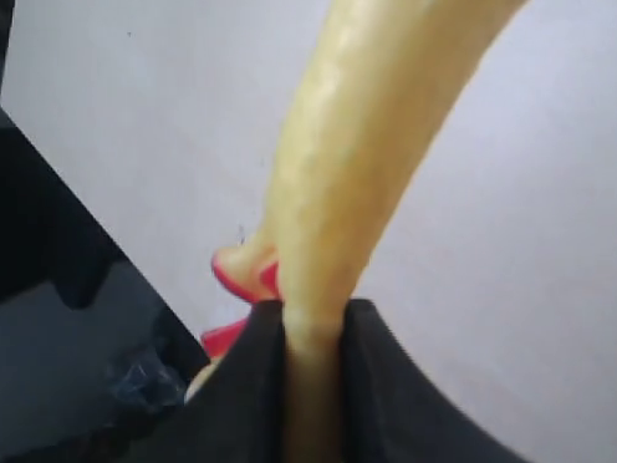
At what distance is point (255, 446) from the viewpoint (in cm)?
7.5

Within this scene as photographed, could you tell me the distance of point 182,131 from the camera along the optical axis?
34.9cm

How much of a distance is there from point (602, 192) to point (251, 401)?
0.142 metres

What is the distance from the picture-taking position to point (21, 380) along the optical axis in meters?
1.644

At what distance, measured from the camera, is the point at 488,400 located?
0.219 metres

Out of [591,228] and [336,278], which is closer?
[336,278]

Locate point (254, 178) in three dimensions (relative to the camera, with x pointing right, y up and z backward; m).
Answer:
(-0.027, 0.026, -0.304)

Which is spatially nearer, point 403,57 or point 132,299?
point 403,57

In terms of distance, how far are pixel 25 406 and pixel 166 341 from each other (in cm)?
45.1

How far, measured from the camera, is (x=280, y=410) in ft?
0.336

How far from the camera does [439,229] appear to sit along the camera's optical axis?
0.227 m

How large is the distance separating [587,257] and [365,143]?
129 mm

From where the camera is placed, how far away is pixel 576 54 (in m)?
0.185

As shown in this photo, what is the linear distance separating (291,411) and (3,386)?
1740 mm

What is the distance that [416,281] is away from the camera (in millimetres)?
237

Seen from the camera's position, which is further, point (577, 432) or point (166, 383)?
point (166, 383)

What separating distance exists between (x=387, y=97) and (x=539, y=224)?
0.131 metres

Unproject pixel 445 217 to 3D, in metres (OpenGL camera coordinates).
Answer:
(0.050, 0.005, -0.225)

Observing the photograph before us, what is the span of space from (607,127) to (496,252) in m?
0.054

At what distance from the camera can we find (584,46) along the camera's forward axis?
7.19 inches

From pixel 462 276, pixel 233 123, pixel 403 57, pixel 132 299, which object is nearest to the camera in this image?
pixel 403 57

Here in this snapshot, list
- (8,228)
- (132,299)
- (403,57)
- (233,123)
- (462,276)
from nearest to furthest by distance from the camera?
(403,57) < (462,276) < (233,123) < (8,228) < (132,299)

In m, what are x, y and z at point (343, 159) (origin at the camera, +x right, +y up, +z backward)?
(0.005, 0.010, -0.088)
